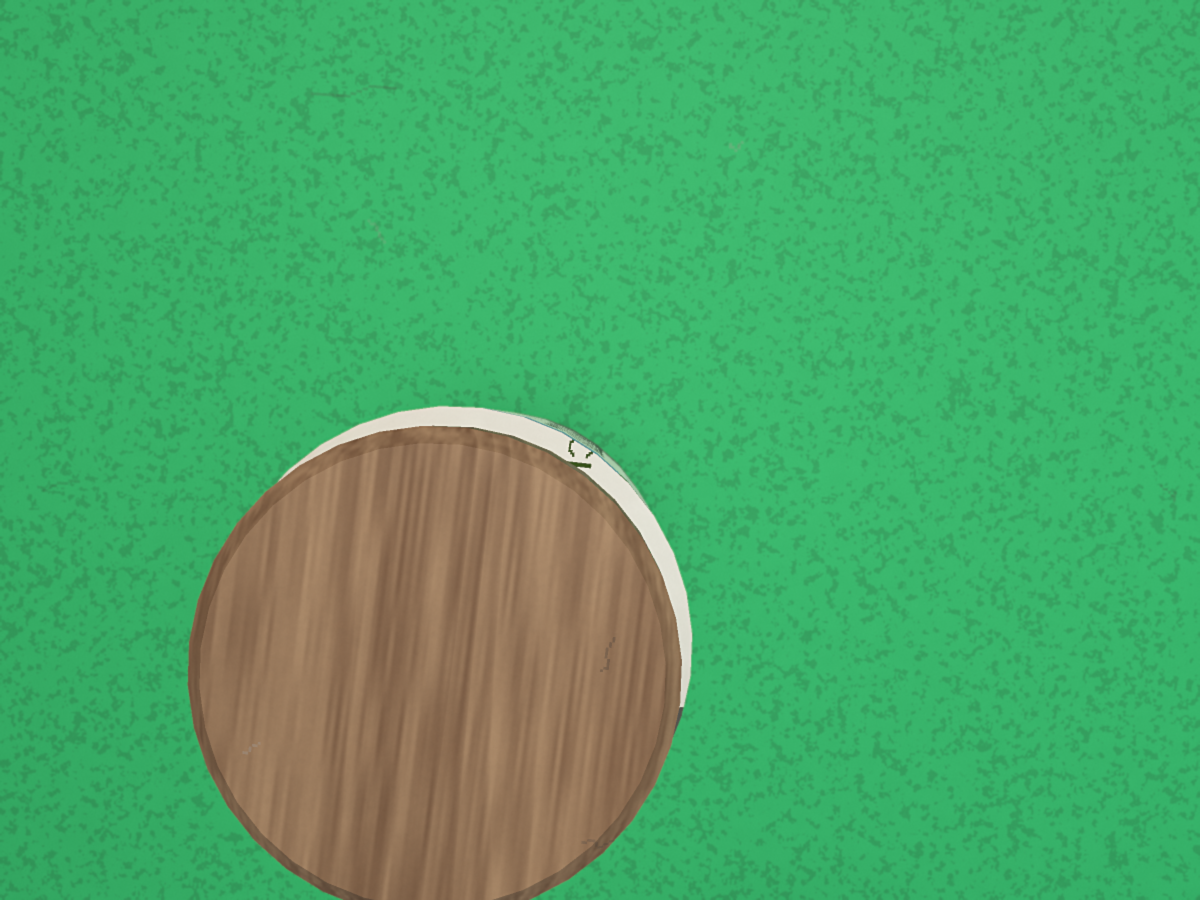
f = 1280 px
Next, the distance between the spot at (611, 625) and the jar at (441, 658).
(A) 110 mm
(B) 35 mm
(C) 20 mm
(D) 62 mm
C
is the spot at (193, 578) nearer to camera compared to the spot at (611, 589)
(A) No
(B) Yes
A
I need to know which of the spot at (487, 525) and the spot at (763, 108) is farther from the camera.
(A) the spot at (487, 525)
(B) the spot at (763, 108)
B
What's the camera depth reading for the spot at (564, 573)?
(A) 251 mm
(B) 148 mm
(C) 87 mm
B
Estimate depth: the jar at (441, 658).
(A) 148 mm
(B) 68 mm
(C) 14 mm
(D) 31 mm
A
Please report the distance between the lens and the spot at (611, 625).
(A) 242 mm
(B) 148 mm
B
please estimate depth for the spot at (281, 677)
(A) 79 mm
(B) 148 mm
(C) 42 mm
B
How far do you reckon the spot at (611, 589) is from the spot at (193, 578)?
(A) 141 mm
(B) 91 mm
A
